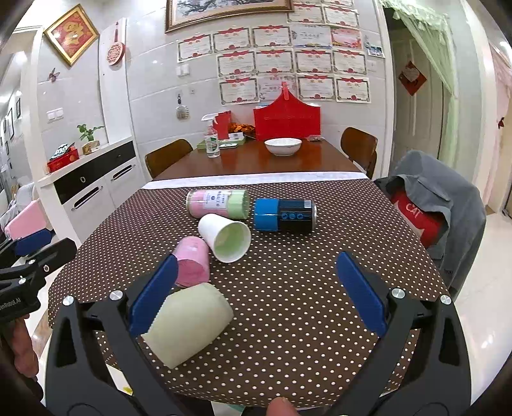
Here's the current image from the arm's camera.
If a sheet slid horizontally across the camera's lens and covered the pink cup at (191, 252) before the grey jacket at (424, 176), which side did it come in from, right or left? left
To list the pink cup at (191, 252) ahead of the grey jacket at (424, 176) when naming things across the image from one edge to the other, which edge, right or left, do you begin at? left
